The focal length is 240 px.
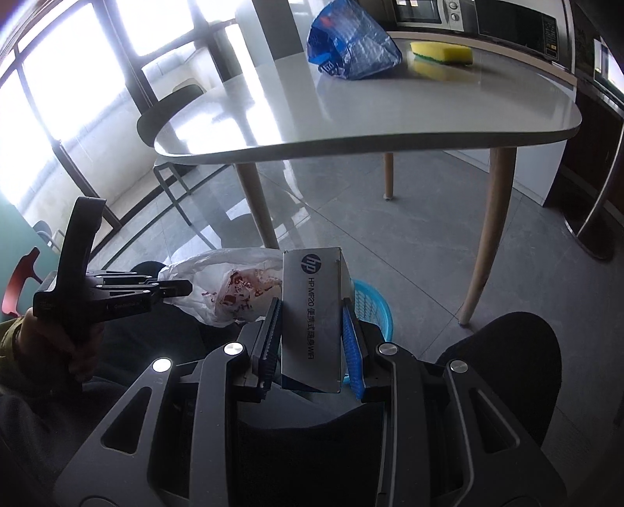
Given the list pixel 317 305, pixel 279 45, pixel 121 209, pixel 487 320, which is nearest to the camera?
pixel 317 305

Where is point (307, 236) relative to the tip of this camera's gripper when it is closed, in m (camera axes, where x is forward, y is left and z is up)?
(0.953, 0.019, 0.081)

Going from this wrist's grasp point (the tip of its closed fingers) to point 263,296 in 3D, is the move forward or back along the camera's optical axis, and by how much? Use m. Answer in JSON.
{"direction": "forward", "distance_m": 0.107}

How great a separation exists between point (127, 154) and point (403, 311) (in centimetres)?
326.9

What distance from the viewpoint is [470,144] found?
0.325 feet

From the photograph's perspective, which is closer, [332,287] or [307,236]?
[332,287]

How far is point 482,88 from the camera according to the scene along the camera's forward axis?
0.146 meters

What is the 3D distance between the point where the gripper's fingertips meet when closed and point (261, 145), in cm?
10.1

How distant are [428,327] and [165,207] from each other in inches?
76.62

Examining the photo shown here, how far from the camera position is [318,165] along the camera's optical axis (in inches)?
56.31

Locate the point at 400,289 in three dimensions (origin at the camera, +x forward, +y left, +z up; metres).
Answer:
(0.812, -0.318, -0.153)

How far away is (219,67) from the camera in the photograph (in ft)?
4.992

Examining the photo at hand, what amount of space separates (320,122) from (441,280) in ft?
2.710

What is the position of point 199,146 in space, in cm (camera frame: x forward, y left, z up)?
(17.3, 9.3, 8.4)

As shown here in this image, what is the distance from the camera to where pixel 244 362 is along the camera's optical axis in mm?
74

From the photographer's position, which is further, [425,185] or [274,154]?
[425,185]

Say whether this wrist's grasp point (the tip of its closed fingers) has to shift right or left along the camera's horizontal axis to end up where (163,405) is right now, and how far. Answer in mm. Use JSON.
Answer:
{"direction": "left", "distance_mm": 42}

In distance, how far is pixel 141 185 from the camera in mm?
2328

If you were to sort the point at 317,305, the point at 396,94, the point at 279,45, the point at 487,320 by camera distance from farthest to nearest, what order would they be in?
the point at 279,45, the point at 487,320, the point at 396,94, the point at 317,305

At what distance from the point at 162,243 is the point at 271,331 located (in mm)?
1617

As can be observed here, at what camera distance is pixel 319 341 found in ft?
0.355

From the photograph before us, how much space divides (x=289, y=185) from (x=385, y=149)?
4.297 feet

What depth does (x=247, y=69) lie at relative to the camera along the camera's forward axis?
1.655 metres

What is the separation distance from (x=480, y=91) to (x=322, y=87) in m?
0.153

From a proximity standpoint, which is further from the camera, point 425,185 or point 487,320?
point 425,185

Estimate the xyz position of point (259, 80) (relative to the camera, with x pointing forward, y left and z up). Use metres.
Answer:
(0.337, 0.090, 0.287)

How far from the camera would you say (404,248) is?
36.01 inches
